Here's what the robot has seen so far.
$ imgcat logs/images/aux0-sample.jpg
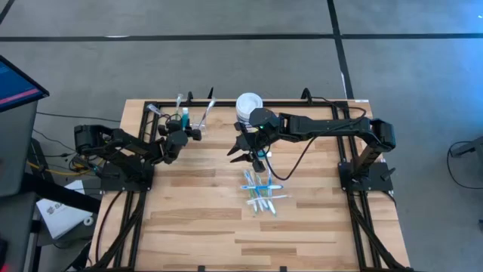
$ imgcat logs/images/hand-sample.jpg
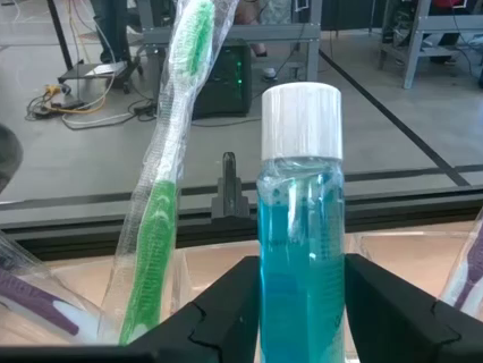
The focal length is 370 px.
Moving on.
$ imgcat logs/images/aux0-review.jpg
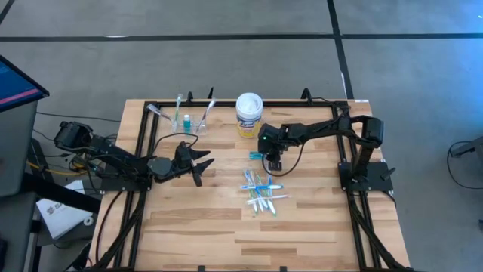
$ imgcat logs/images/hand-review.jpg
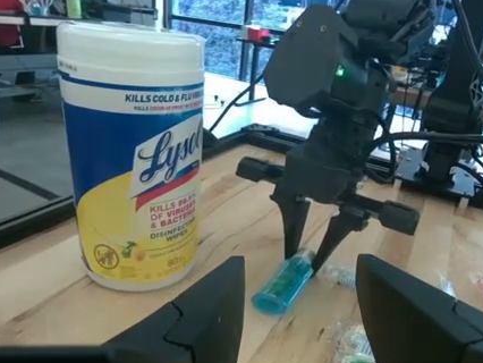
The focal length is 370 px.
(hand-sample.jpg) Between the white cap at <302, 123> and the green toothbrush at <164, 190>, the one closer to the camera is the white cap.
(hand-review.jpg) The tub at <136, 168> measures 10.0 centimeters across.
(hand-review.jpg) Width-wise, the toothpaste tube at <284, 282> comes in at 2.7 centimeters.
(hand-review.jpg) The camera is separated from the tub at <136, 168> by 27.1 centimeters.
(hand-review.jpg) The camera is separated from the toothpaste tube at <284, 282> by 33.5 centimeters.
